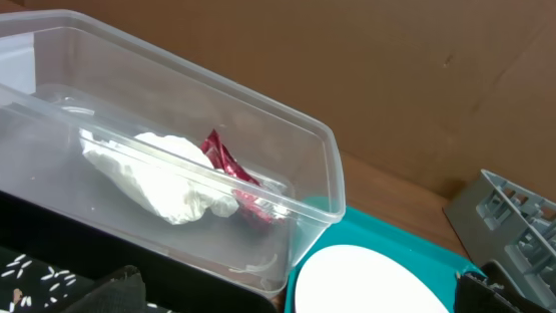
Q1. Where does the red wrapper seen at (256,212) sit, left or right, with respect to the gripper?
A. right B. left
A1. B

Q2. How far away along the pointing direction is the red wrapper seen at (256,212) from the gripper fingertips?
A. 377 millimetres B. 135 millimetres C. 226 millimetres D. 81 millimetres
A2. B

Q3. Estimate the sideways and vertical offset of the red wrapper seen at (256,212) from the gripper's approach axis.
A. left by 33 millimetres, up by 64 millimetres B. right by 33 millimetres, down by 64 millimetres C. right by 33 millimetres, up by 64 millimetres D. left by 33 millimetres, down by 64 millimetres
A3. D

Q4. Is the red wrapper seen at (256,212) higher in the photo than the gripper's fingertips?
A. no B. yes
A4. B

